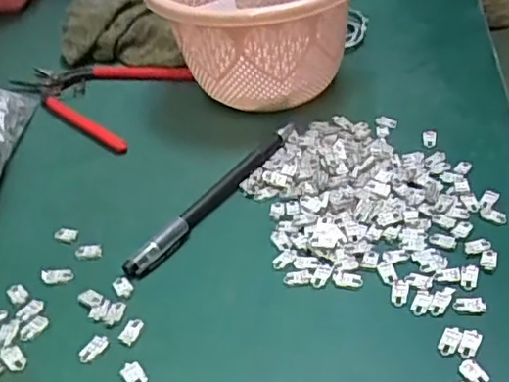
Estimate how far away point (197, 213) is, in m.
0.368
